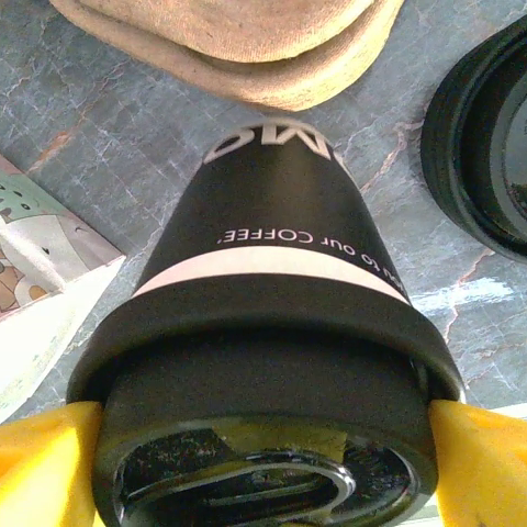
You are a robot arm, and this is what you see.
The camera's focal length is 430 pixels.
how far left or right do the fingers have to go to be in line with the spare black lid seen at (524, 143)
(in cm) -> That's 8.1cm right.
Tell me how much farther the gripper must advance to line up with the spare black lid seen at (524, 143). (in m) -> Looks like 0.067m.
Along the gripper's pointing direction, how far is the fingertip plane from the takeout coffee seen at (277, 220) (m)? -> 0.021m ahead.
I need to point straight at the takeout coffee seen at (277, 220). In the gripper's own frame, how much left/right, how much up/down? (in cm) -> Move the gripper 0.2cm right and 3.9cm up.
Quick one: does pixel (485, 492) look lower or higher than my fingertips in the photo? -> In the photo, pixel (485, 492) appears lower than the fingertips.
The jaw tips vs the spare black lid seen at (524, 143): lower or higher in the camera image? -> The jaw tips are lower in the camera image.
